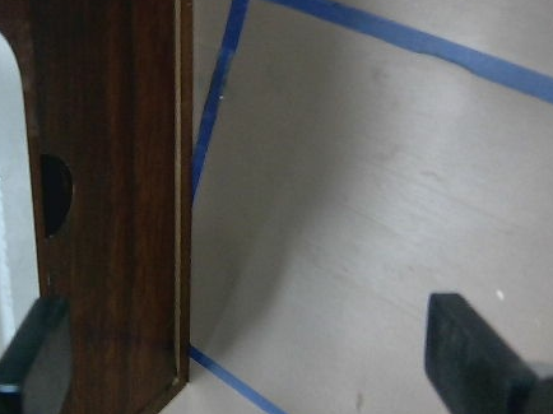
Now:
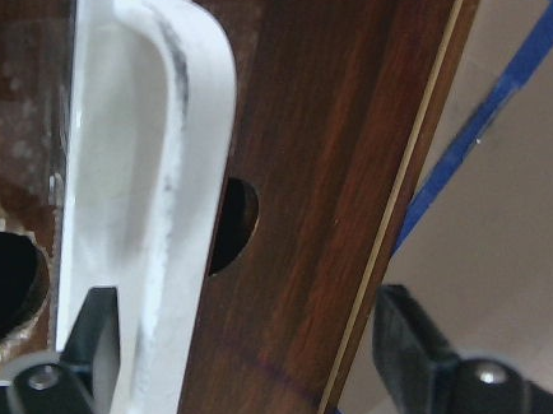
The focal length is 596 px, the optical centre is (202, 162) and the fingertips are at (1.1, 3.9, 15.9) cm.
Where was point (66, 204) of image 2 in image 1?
out of view
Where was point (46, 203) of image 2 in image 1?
out of view
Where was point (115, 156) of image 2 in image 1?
out of view
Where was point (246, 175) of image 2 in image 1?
[53, 150]
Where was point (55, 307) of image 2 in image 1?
out of view
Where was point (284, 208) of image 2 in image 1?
[93, 174]
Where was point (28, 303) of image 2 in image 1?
out of view
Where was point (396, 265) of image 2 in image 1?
[198, 209]
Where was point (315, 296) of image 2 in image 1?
[140, 246]
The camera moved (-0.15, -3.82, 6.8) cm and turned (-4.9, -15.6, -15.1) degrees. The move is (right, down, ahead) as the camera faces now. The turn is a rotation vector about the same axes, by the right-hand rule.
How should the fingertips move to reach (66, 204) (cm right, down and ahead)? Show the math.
Same point in image 1: out of view, so can't triangulate
Depth ~ 14.9 cm
Right of the camera = (x - centre x) * depth / focal length = (66 - 202) * 14.9 / 596 = -3.4 cm
Down from the camera = (y - centre y) * depth / focal length = (204 - 162) * 14.9 / 596 = 1.1 cm
Offset = (right, down, depth) - fingertips = (-3.4, 1.1, 14.9) - (1.1, 3.9, 15.9) = (-4.5, -2.8, -1.0) cm
Is that point where the fingertips would close? no
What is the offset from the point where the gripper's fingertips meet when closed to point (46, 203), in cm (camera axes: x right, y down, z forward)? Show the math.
Same point in image 1: out of view, so can't triangulate
Depth ~ 14.8 cm
Right of the camera = (x - centre x) * depth / focal length = (46 - 202) * 14.8 / 596 = -3.9 cm
Down from the camera = (y - centre y) * depth / focal length = (203 - 162) * 14.8 / 596 = 1.0 cm
Offset = (right, down, depth) - fingertips = (-3.9, 1.0, 14.8) - (1.1, 3.9, 15.9) = (-5.0, -2.9, -1.1) cm
Is that point where the fingertips would close? no
